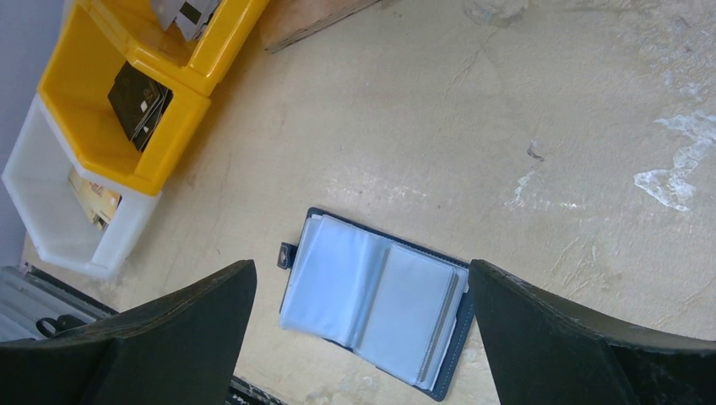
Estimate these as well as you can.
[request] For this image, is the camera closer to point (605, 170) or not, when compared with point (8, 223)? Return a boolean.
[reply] True
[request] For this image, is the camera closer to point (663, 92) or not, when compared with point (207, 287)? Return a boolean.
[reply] False
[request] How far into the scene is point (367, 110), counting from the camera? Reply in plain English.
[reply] 313 mm, roughly.
